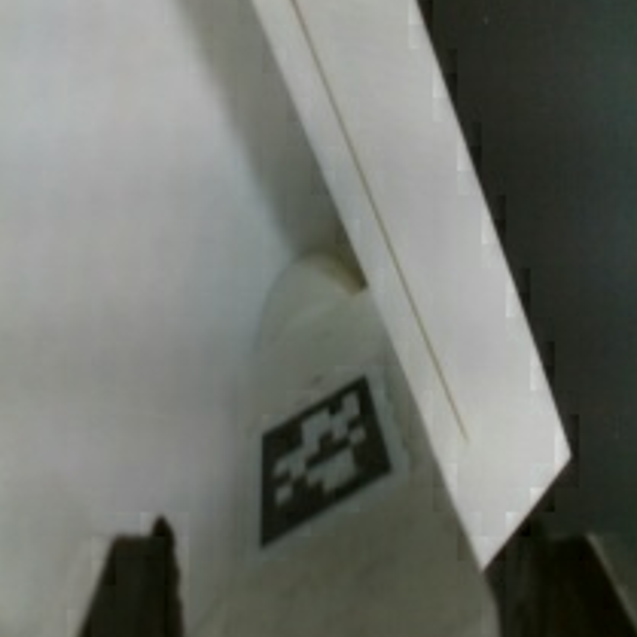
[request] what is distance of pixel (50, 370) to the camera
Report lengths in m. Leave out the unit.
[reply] 0.137
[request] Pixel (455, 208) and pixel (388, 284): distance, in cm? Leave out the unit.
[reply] 1.8
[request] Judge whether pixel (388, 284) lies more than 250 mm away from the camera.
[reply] no
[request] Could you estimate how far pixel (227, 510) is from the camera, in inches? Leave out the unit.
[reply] 5.9
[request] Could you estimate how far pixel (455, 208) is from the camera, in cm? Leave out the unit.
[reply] 11.3
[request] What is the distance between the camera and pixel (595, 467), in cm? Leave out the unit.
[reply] 16.2
